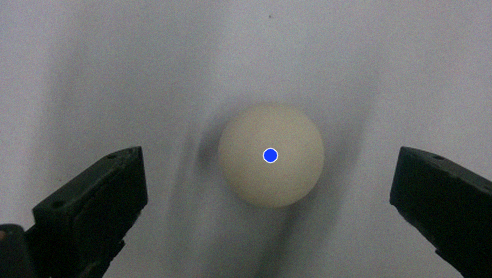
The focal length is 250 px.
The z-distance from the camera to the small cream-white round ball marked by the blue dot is 78 mm.
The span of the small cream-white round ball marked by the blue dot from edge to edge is 36 mm.
